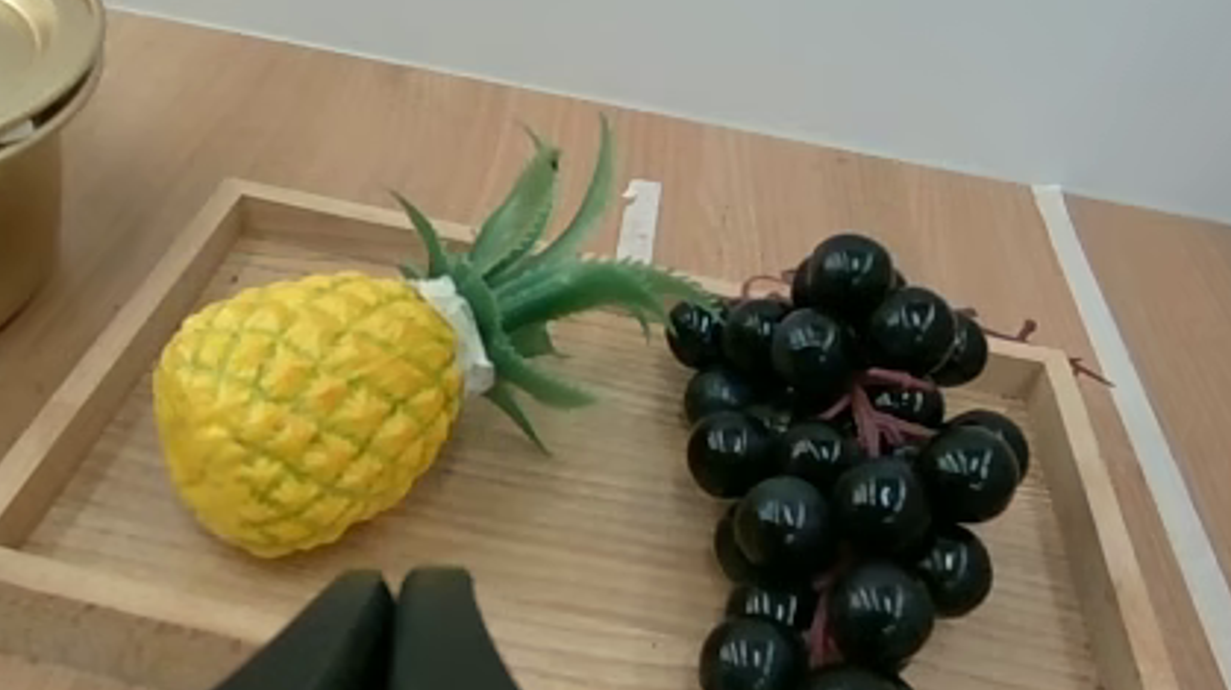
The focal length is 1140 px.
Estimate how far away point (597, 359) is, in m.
0.331
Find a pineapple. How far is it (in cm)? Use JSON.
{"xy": [309, 394], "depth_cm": 22.8}
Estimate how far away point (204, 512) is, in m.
0.242
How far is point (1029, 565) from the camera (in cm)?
29.0
